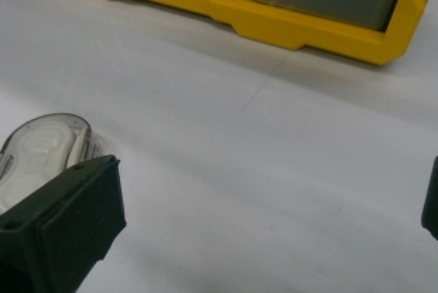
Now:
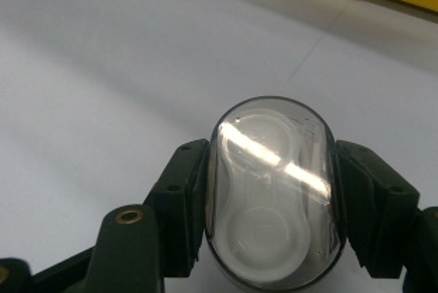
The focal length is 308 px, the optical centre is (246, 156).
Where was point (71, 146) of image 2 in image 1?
hidden
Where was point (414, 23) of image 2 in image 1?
[342, 68]
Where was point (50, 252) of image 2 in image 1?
hidden
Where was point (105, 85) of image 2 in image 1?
hidden
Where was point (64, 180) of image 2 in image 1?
hidden
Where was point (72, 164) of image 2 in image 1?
hidden
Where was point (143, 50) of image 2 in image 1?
[112, 93]
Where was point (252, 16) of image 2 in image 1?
[208, 65]
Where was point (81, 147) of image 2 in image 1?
hidden
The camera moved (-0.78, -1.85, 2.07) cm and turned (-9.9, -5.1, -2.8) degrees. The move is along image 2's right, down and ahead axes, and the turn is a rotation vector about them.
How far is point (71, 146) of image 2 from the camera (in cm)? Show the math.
In image 1: hidden, so can't triangulate
Estimated depth ≈ 14.2 cm
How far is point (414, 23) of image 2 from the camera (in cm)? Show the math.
In image 1: (342, 68)
Lens distortion: small
With the camera's turn undone = (342, 68) rotated by (9.9, 5.1, 2.8) degrees = (387, 9)
Disparity in x = 387 - 414 = -27 px
Pixels from centre = 387 - 246 = 141 px
Depth = (focal length · move right - pixels from centre · move ahead) / disparity = (308 · (-0.78) - 141 · 2.07) / (-27) = (-240.24 - 291.87) / (-27) = -532.11 / (-27) = 19.7 cm
